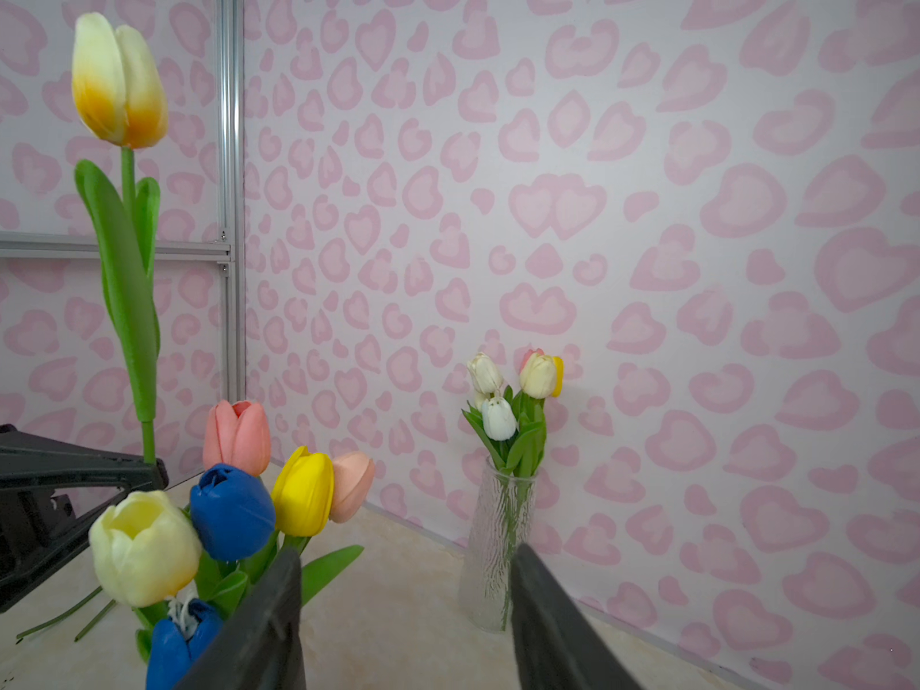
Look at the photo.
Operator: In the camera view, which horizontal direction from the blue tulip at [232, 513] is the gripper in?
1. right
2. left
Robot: 1.
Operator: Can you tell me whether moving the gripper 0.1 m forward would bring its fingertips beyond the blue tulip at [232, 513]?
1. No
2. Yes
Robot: 2.
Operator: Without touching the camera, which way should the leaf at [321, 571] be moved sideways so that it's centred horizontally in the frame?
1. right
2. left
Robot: 1.
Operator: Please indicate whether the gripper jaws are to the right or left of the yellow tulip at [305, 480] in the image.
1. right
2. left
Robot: 1.
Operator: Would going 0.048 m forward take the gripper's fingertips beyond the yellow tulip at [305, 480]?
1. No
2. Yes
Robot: 1.
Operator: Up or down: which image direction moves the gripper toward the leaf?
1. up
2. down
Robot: 2.
